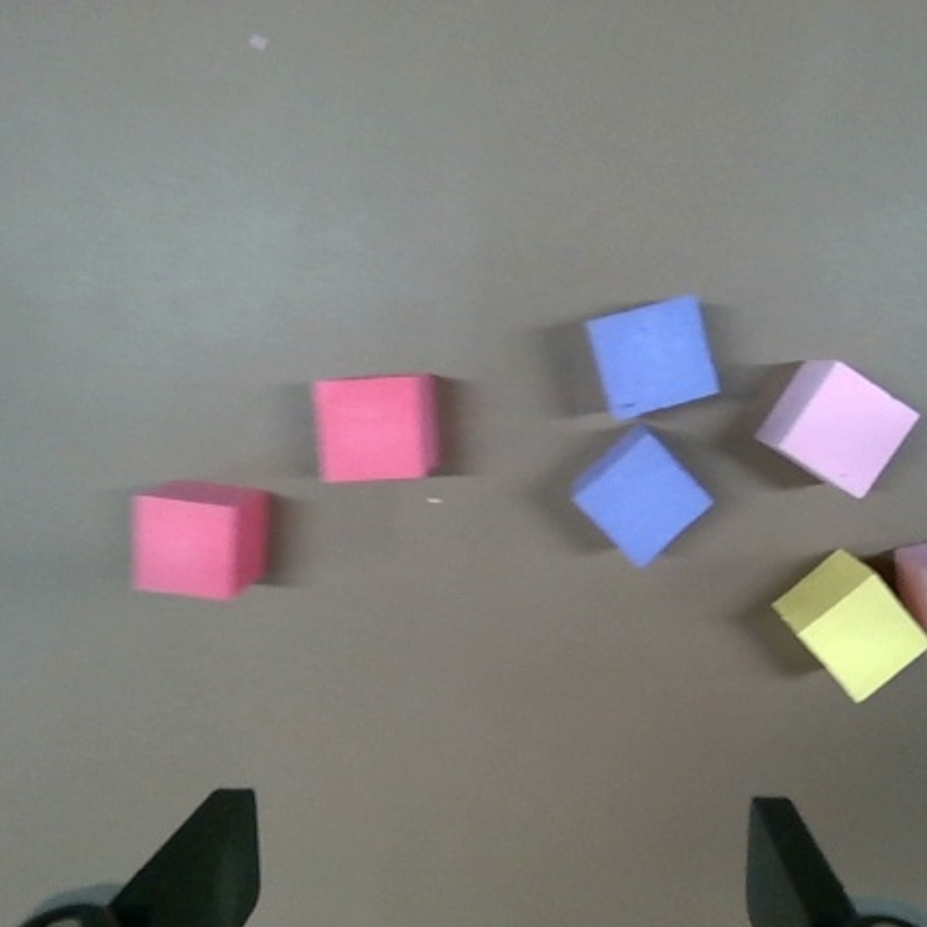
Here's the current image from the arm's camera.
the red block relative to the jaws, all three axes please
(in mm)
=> Approximately 206 mm left, 24 mm up and 341 mm forward.
